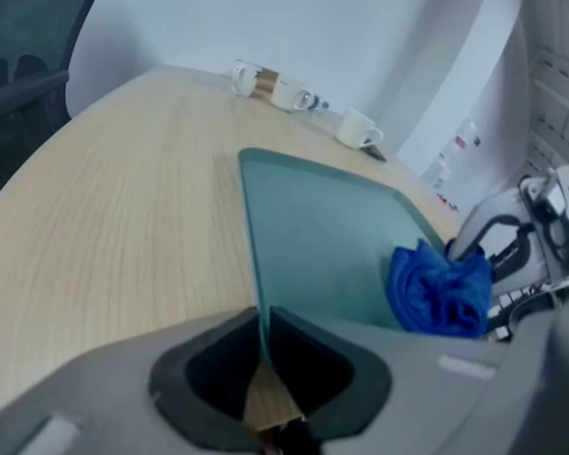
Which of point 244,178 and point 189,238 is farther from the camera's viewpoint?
point 244,178

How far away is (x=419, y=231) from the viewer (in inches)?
11.91

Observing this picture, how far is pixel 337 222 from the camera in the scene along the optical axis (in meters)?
0.212

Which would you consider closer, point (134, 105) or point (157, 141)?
point (157, 141)

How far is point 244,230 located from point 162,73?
25.27 inches

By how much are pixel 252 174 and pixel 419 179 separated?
729 millimetres

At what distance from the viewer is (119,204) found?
111 millimetres

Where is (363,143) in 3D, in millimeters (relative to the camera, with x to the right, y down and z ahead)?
(222, -226, 484)

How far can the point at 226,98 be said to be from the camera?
0.391 metres

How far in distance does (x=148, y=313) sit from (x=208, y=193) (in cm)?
11.1

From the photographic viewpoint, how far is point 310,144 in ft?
1.216

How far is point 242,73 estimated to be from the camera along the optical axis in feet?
1.326

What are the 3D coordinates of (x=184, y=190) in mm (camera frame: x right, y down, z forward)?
(-87, -32, 150)

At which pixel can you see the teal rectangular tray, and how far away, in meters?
(329, 236), 0.190 meters

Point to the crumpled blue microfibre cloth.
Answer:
(440, 290)

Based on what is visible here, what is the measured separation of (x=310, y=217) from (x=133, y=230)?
16.0cm

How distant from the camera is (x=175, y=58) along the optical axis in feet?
1.701

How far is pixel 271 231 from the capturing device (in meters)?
0.161

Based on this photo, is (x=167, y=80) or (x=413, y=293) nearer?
(x=413, y=293)
